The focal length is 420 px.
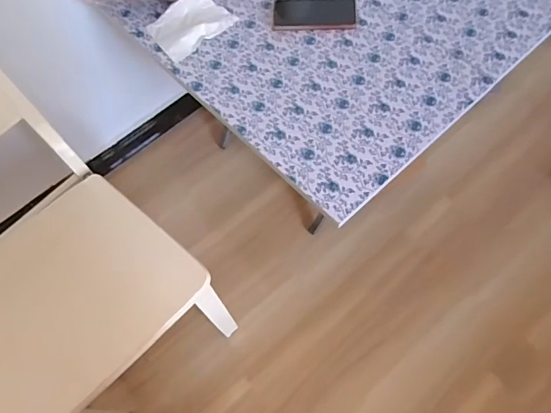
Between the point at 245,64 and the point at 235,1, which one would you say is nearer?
the point at 245,64

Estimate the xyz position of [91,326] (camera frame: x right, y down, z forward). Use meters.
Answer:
(-0.359, 0.234, 0.798)

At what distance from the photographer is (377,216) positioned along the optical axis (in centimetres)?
131.5

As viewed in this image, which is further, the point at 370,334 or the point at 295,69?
the point at 370,334

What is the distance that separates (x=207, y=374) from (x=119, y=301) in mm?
422

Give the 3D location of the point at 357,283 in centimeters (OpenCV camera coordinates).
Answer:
(23.7, 22.4, 122.0)

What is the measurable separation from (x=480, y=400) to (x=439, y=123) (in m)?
0.816

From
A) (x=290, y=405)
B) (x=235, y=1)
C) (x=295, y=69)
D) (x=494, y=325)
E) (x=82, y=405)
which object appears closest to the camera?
(x=82, y=405)

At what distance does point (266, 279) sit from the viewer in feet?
4.009

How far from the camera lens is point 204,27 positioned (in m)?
0.864

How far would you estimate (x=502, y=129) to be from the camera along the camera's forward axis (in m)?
1.497

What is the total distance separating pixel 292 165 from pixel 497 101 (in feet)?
3.882

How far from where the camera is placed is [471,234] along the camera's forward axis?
4.357ft

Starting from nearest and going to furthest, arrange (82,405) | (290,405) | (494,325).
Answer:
(82,405), (290,405), (494,325)

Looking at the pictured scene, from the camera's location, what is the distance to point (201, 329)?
3.782 feet

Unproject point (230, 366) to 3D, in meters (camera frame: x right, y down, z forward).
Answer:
(-0.124, 0.441, 1.135)

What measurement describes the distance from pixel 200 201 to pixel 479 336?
3.075 ft

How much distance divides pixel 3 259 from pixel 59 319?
17.8 cm

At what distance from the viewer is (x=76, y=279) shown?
0.835 meters

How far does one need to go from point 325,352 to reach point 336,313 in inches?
4.33

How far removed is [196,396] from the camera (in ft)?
3.614

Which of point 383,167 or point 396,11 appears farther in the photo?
point 396,11

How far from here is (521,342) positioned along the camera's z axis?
119.6 cm
